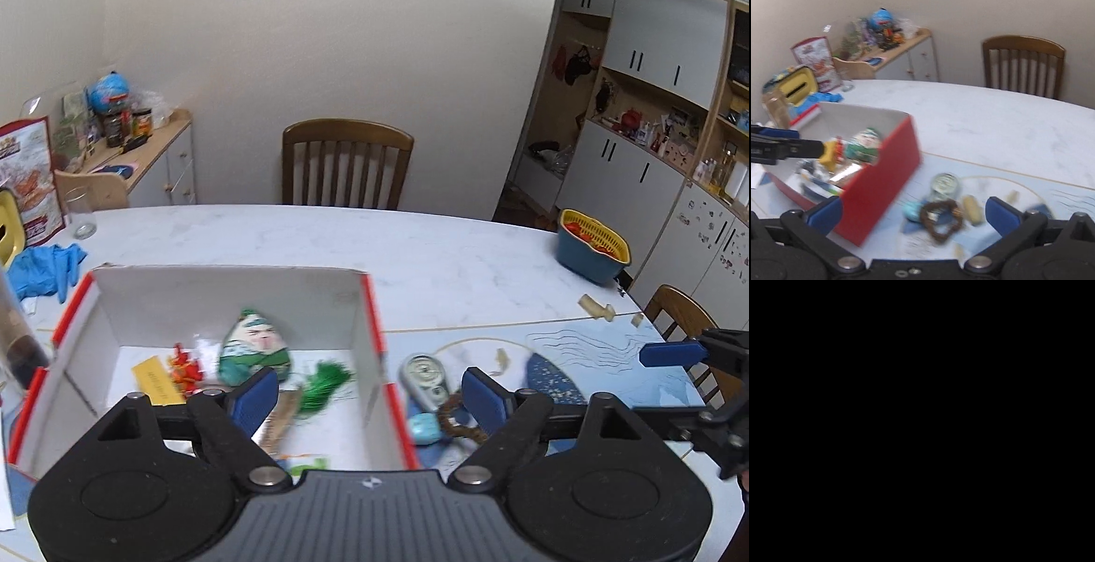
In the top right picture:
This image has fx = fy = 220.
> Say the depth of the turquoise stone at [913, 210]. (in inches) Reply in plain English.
The camera is 12.7 in from the turquoise stone at [913, 210].
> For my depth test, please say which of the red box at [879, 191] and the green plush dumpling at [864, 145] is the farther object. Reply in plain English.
The green plush dumpling is the farther one.
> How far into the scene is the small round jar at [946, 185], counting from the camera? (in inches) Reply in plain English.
14.2 in.
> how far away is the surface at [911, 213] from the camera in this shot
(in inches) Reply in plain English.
Its depth is about 12.6 in.
